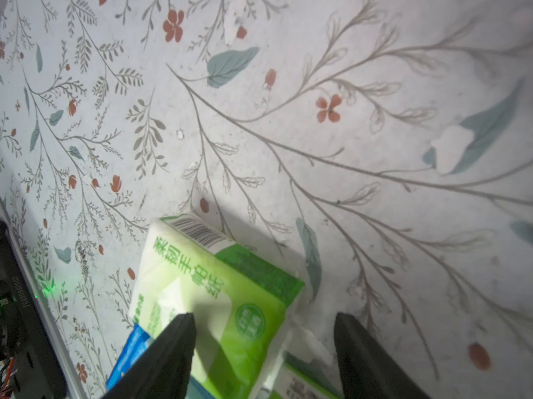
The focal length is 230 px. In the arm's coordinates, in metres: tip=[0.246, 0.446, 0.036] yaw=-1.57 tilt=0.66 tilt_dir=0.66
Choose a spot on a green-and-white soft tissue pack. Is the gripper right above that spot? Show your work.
Green-and-white soft tissue pack: pixel (216, 299)
Where the gripper would land: (264, 328)
Gap right in the image ≈ -0.016 m
Gap up in the image ≈ 0.012 m
Image right, in the arm's axes = (cos(yaw), sin(yaw)) = (cos(-1.57), sin(-1.57)) = (0.001, -1.000)
Image up, in the arm's axes = (-sin(yaw), cos(yaw)) = (1.000, 0.001)
Move = gap right × image right + gap up × image up = -0.016 × (0.001, -1.000) + 0.012 × (1.000, 0.001) = (0.012, 0.016) m
New position = tip + move = (0.246, 0.446) + (0.012, 0.016) = (0.258, 0.462) m
Length of the move = √(0.012² + 0.016²) = 0.02000 m
Lined up (within 0.02 m)? 0.02000 ≥ 0.02, so no
